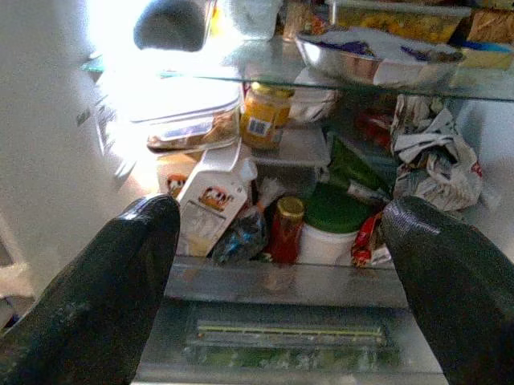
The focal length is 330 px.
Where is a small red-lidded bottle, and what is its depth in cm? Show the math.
Position in the image: (286, 230)
Edge pixels: (272, 227), (300, 231)
Apparent size = sqrt((300 - 272)^2 + (231 - 227)^2) = 28 px
Actual size: about 3.9 cm
Depth = focal length * actual size / apparent size = 330 * 3.9 / 28 = 46.0 cm
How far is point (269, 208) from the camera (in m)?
0.448
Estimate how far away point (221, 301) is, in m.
0.516
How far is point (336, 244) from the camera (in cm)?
44.7
